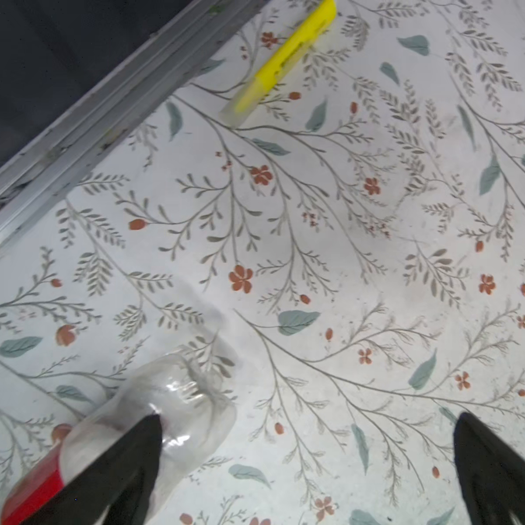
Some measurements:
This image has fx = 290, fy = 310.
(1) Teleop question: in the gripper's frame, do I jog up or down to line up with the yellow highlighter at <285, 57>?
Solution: Up.
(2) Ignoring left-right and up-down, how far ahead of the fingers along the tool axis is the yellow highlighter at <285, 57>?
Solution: ~8.1 inches.
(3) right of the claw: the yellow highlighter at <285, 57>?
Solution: No.
